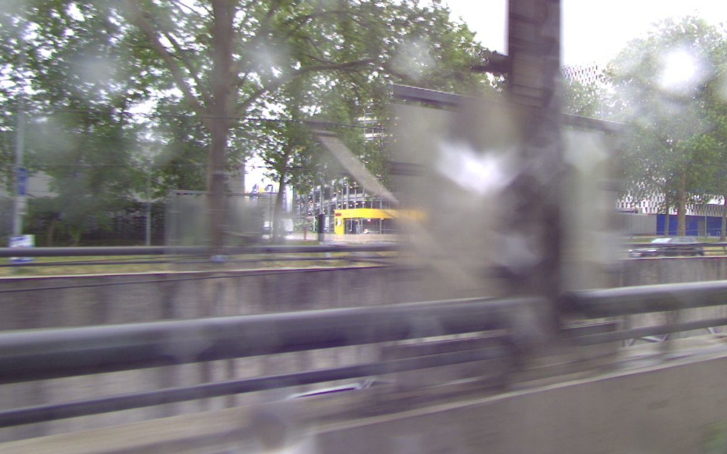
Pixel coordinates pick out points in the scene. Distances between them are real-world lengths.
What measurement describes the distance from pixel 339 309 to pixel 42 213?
32.4m

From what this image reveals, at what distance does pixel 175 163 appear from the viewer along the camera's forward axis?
33496mm

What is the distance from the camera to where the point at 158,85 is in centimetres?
3997

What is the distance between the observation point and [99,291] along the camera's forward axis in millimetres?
8777

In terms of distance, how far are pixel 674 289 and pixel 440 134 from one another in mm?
28082

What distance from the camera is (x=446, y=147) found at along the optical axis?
150 feet

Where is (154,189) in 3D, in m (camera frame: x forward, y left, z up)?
(38.04, 13.82, 2.42)

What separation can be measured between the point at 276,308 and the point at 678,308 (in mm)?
11771

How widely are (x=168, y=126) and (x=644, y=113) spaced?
45289 mm

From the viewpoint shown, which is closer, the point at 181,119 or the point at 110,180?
the point at 110,180

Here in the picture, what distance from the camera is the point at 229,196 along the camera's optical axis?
965 centimetres

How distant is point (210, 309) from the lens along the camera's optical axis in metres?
9.52

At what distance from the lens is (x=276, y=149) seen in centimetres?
3997

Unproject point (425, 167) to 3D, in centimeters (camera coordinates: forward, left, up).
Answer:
(4037, -461, 424)

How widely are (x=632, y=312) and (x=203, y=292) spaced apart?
11022mm

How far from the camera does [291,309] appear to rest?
10.1m

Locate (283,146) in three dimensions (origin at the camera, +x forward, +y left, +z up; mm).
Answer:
(40132, 5695, 5576)

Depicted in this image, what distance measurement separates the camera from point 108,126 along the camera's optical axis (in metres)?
30.4

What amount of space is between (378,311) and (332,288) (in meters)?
1.09

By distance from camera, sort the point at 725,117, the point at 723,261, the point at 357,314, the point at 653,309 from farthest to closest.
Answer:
the point at 725,117
the point at 723,261
the point at 653,309
the point at 357,314

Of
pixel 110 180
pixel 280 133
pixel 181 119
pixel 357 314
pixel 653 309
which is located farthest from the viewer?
pixel 280 133

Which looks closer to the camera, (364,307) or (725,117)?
(364,307)

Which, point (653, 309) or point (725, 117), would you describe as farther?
point (725, 117)
